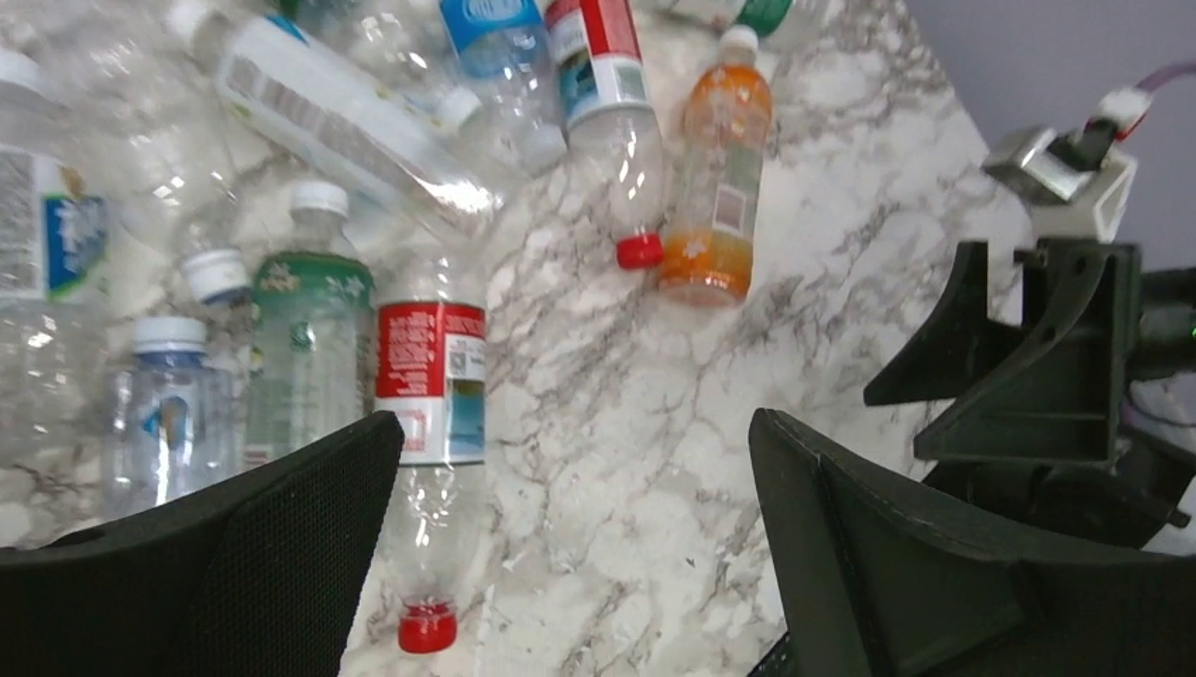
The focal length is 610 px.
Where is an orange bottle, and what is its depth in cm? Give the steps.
Pixel: (728, 109)
Edges: (683, 161), (760, 171)
Size in the image = √((760 - 683)² + (171 - 161)²) = 78 px
Actual size ≈ 5.5 cm
Distance = focal length · actual size / size in the image = 610 · 5.5 / 78 = 43.0 cm
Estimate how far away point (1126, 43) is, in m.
0.54
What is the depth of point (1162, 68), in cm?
52.6
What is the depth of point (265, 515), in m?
0.09
